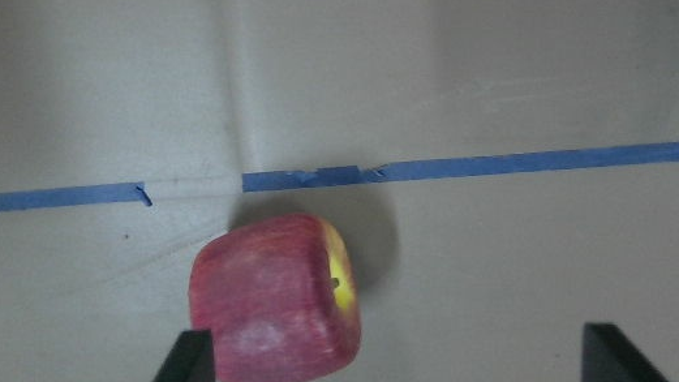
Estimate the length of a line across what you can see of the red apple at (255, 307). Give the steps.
True size ≈ 7.5 cm
Opposite edges: (193, 323), (354, 283)
Apparent size = √((354 - 193)² + (323 - 283)²) = 166 px
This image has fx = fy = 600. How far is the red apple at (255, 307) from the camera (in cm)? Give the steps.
Distance = focal length × true size / apparent size = 600 × 7.5 / 166 = 27.1 cm
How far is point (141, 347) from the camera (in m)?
0.329
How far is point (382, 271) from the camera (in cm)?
31.4
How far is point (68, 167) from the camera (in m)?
0.307
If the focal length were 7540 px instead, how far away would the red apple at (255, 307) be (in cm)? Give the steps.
Distance = focal length × true size / apparent size = 7540 × 7.5 / 166 = 340.7 cm
